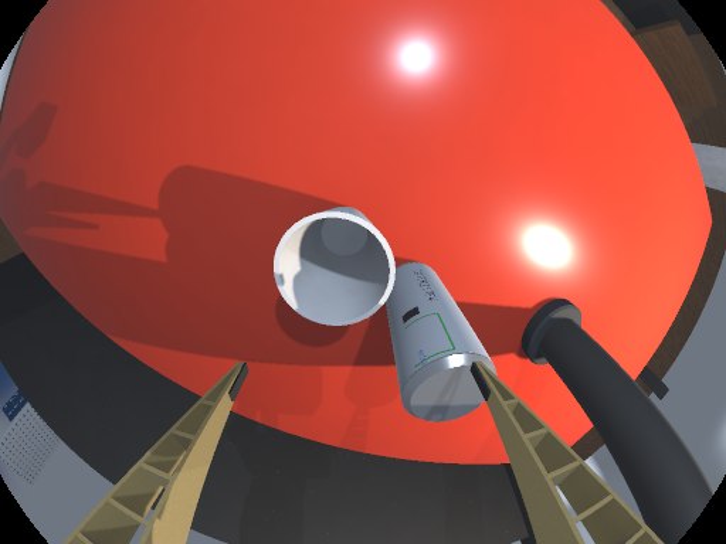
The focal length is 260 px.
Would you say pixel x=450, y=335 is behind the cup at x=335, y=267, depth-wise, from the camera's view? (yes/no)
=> no
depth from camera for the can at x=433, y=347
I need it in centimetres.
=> 12.0
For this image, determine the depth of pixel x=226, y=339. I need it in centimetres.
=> 26.6
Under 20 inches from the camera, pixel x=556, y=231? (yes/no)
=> yes
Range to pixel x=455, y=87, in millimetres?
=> 172
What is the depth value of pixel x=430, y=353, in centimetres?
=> 11.8
